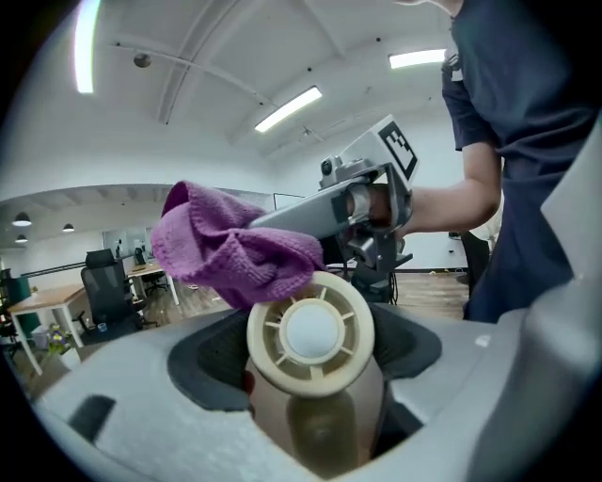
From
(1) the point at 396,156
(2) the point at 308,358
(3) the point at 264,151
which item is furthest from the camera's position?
(3) the point at 264,151

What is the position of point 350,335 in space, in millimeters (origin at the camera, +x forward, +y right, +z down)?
(72, 26, 58)

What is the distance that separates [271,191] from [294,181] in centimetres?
75.1

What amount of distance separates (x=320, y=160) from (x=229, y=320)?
3.454m

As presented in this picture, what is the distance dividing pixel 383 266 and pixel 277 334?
4.48 inches

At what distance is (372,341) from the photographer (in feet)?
0.212

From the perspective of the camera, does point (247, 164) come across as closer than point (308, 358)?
No

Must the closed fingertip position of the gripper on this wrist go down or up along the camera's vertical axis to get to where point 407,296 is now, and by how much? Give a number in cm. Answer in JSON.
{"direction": "down", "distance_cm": 88.7}

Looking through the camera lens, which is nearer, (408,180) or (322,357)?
(322,357)

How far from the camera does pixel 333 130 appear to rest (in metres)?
2.559

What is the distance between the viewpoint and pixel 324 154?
2.909 metres

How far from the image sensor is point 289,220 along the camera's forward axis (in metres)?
0.090

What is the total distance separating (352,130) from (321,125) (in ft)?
2.156

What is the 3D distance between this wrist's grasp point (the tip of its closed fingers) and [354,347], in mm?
49

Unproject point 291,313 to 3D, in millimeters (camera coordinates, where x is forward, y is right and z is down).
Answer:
(74, -8, 43)

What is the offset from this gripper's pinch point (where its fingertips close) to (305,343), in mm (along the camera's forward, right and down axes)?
(-44, -8, 3)

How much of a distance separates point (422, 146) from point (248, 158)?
380.7cm

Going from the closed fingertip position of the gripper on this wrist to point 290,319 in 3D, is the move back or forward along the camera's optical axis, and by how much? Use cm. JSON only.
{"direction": "back", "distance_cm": 3.7}

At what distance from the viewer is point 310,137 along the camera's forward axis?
2.792 meters

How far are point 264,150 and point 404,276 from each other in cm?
457.7

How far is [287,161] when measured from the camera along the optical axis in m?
3.490

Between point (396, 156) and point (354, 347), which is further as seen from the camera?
point (396, 156)

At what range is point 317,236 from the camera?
3.78 inches

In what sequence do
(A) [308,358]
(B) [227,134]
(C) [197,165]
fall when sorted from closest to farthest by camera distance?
(A) [308,358], (C) [197,165], (B) [227,134]

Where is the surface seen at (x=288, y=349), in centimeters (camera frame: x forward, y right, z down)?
(6.4, -1.0, 6.0)

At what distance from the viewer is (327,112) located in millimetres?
2148

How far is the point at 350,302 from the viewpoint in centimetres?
7.8
